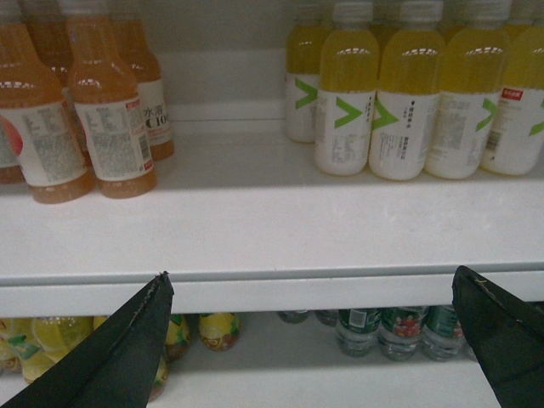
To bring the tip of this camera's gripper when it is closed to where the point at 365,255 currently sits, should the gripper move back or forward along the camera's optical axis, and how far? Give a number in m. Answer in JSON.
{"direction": "forward", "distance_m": 0.189}

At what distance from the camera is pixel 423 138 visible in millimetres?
375

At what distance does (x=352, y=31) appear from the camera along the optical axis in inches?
13.65

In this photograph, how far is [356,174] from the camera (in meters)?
0.42

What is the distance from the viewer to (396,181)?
1.329 ft

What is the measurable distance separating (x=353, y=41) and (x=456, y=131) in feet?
0.49

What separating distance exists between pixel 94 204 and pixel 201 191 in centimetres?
11.4

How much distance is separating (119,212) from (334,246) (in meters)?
0.23

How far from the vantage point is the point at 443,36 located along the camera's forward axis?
35.6 cm

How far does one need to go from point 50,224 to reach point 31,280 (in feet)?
0.26

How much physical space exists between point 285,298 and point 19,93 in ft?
1.01

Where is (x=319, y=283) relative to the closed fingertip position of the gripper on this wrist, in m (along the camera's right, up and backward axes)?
(0.022, -0.032, -0.174)

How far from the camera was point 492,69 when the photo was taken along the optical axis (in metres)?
0.34

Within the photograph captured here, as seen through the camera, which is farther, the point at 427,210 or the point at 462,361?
the point at 462,361

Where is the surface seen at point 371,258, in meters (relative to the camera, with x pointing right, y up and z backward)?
(0.076, -0.037, -0.285)

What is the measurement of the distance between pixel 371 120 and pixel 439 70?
8.4 cm

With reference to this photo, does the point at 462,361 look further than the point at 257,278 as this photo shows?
Yes

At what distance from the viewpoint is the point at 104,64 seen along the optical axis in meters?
0.32

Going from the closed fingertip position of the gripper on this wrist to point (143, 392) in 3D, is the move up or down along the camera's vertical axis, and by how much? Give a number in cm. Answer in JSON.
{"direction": "down", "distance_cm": 2.1}

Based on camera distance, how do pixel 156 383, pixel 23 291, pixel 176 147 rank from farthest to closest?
pixel 176 147 → pixel 156 383 → pixel 23 291

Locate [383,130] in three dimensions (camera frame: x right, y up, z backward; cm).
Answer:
(11.5, 9.5, -37.9)

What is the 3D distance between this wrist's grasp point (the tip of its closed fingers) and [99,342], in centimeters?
5.5

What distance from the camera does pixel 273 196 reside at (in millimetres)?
382

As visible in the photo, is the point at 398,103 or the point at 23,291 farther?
the point at 398,103

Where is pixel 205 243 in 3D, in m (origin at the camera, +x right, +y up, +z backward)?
(-0.068, -0.026, -0.309)

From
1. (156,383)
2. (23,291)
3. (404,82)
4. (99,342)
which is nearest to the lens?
(99,342)

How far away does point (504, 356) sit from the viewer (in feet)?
0.27
